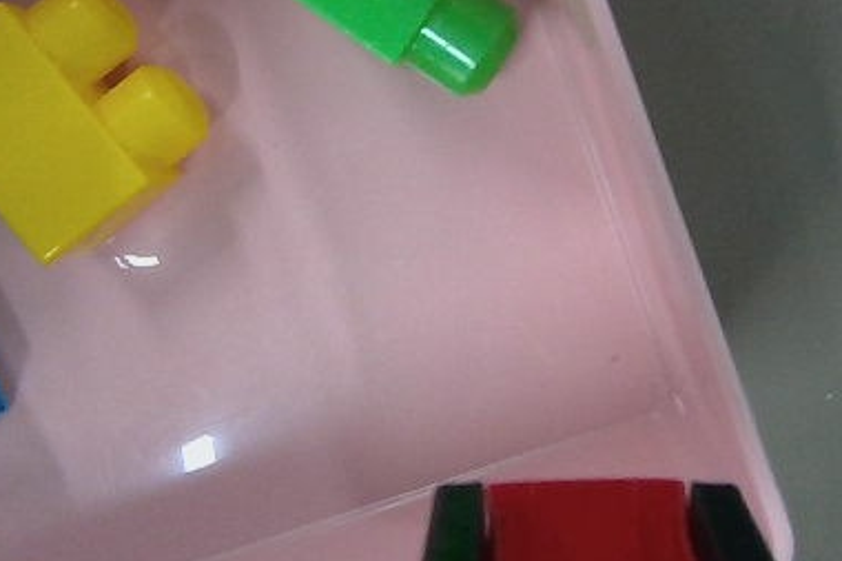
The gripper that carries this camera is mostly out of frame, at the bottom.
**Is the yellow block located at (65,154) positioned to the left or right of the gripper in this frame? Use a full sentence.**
To center on the yellow block located at (65,154), the arm must translate left.

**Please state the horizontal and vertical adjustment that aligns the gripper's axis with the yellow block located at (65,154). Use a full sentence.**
The in-plane displacement from the gripper axis to the yellow block located at (65,154) amounts to 131 millimeters to the left and 50 millimeters up.

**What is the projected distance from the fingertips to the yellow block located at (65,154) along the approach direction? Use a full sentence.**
The remaining forward travel before the fingers are even with the yellow block located at (65,154) is 121 millimeters.

